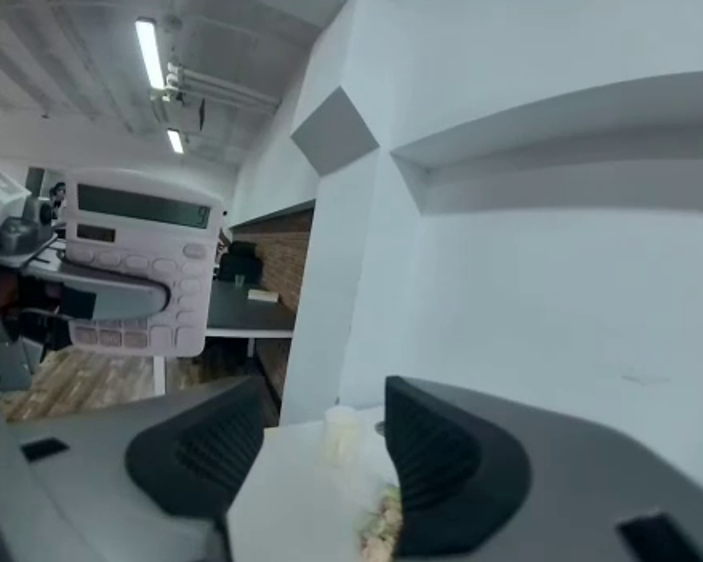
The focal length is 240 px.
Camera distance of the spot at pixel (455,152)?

The range from the camera to the spot at pixel (455,152) is 57.2 centimeters.

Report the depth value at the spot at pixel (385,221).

The spot at pixel (385,221) appears at a camera distance of 66.5 centimeters.

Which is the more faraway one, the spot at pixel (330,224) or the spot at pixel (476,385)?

Depth comparison of the spot at pixel (330,224) and the spot at pixel (476,385): the farther is the spot at pixel (330,224).

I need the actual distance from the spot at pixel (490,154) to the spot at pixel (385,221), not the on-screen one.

distance from the spot at pixel (490,154) to the spot at pixel (385,221) is roughly 33.7 centimeters

